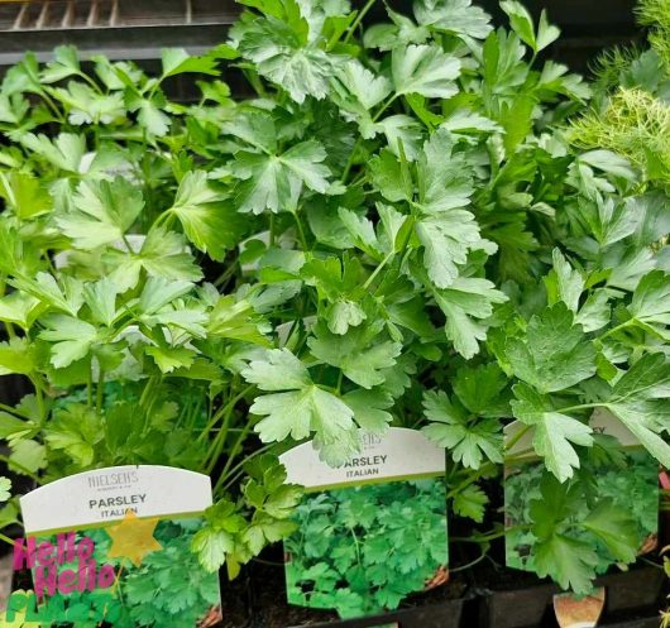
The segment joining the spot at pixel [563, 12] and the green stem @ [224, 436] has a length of 32.1 centimeters.
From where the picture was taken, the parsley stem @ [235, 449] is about 63.2 centimeters away.
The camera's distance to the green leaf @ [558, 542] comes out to 61.2 centimeters.
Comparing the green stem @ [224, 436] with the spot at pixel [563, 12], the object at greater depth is the spot at pixel [563, 12].
